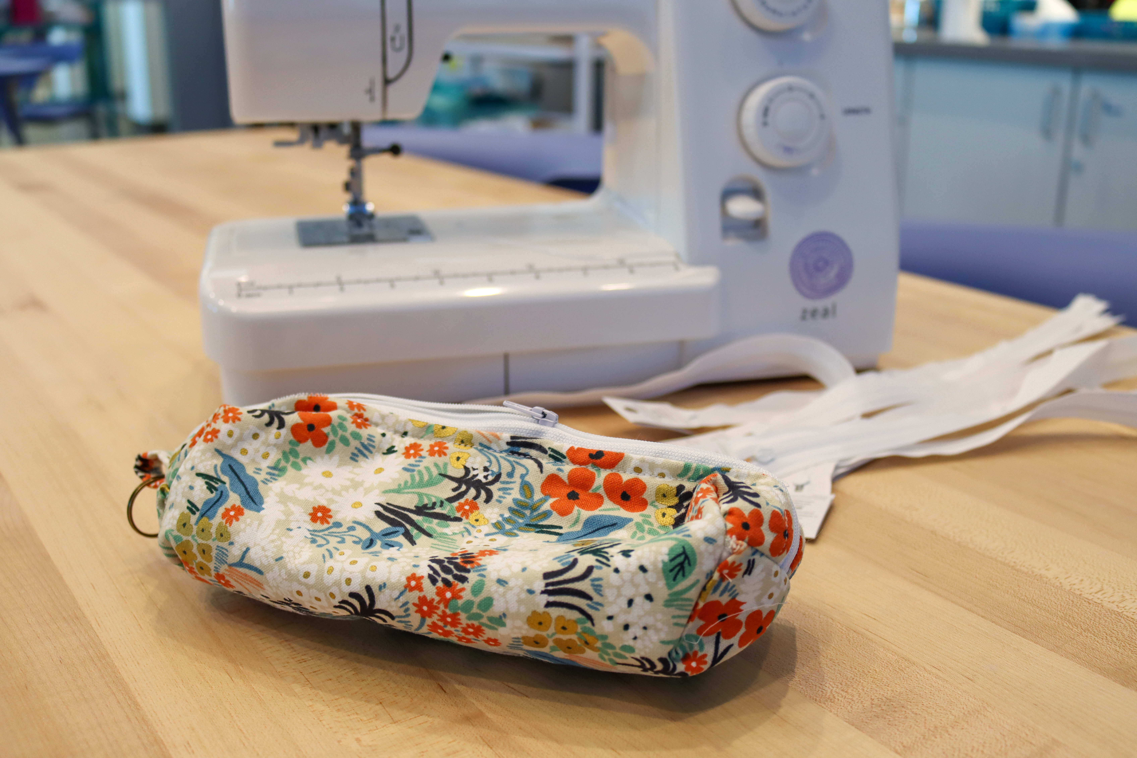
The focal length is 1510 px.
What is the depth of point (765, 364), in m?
0.719
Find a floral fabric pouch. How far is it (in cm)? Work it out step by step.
Pixel: (481, 527)
Edge pixels: (140, 473), (790, 573)
Size in pixels = sqrt((790 - 140)**2 + (573 - 473)**2) = 658 px
Actual size ~ 22.0 cm
Distance from the camera = focal length * actual size / size in pixels = 1510 * 22.0 / 658 = 50.5 cm
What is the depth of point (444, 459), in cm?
52.7
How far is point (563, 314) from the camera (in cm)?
67.1
